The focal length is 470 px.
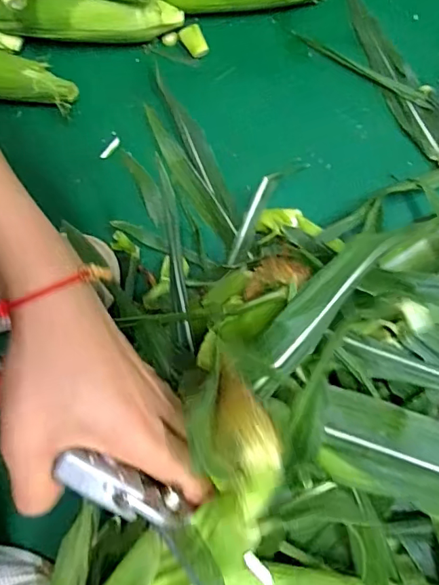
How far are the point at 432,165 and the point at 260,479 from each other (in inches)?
15.88

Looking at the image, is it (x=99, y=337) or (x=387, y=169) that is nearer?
(x=99, y=337)

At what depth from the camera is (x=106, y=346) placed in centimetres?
25.5

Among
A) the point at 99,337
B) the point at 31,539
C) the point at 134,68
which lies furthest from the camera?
the point at 134,68

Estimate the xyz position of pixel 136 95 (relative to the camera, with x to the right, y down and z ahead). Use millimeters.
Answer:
(-102, -241, 540)

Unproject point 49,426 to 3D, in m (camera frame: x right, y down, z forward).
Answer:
(-0.077, 0.057, 0.233)

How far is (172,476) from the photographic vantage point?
26.3 cm

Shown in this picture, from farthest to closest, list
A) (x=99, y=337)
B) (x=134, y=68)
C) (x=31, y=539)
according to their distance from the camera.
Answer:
(x=134, y=68), (x=31, y=539), (x=99, y=337)

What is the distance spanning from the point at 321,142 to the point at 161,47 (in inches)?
9.16

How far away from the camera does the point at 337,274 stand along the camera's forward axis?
333mm

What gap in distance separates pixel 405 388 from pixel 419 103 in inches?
12.70

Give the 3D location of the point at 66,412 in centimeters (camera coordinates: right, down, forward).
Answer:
(-7.1, 5.2, 23.5)

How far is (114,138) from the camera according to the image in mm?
530

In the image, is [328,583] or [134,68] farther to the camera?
[134,68]

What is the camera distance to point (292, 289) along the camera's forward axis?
339 mm

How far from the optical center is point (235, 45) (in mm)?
530

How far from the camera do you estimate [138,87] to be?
539mm

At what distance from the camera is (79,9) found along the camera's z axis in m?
0.485

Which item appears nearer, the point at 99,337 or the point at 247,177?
the point at 99,337

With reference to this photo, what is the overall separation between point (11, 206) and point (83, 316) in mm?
66

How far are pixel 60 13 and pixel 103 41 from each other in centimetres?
5.6

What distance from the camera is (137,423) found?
251 mm

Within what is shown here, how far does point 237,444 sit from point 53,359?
95 millimetres
